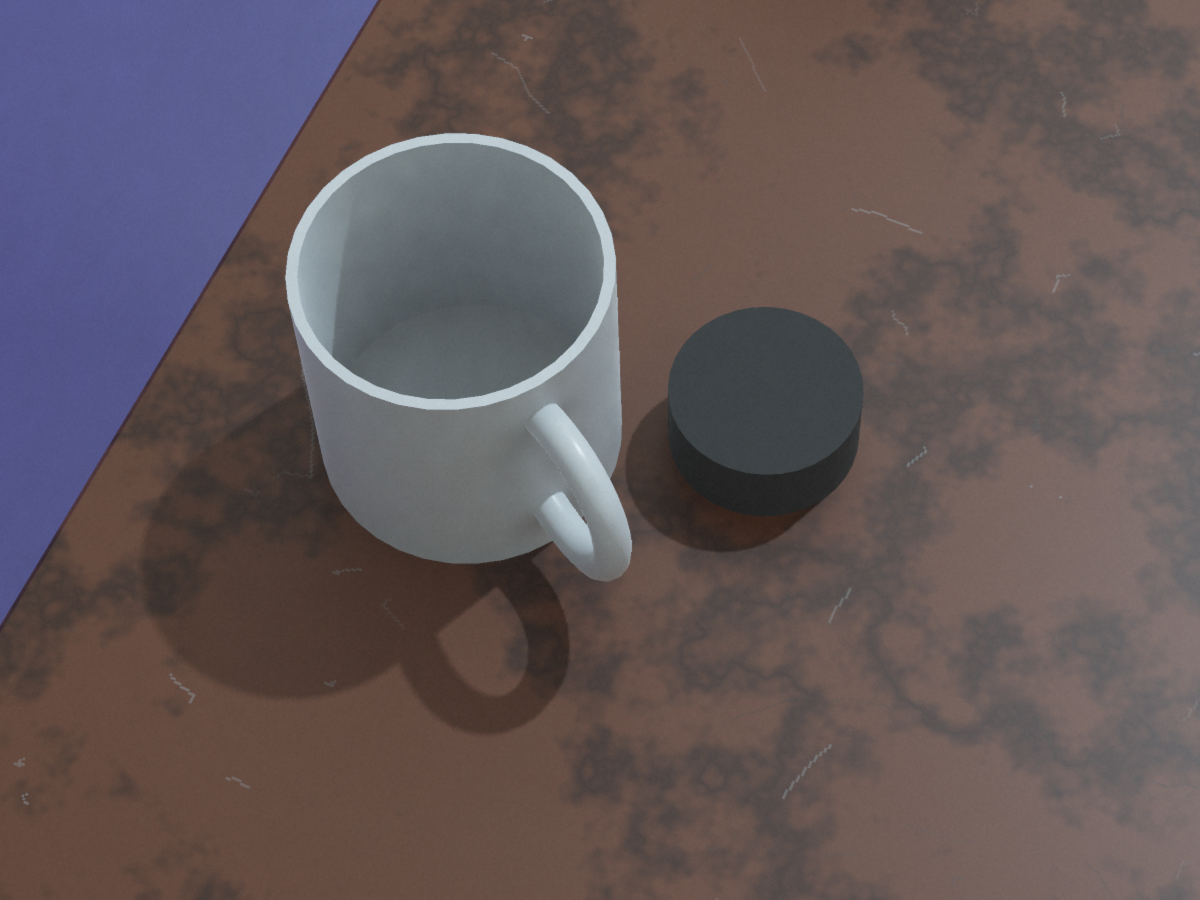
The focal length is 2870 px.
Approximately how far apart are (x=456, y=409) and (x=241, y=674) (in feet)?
0.358

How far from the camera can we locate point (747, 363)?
789 millimetres

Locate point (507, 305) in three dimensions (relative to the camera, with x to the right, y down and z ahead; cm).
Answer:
(-2.7, -4.1, 82.2)

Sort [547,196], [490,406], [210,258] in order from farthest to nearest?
1. [210,258]
2. [547,196]
3. [490,406]

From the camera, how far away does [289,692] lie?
0.769 metres

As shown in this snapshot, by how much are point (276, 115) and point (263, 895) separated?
0.768 m

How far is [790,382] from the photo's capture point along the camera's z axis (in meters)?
0.786

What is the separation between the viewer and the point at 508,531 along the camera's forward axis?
0.775m

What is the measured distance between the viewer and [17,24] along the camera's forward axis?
1.155m

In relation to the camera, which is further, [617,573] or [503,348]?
[503,348]

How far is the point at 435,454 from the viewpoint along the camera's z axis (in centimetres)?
73.5

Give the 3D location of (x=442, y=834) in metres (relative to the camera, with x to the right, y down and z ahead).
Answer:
(-0.041, 0.100, 0.748)

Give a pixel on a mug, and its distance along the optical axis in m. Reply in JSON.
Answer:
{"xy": [460, 318], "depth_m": 0.822}

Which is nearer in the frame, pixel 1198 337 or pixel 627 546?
pixel 627 546

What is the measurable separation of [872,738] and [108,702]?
204 millimetres

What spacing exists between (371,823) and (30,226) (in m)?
0.550

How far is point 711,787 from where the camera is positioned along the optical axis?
0.752 metres

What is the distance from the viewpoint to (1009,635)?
0.772 m
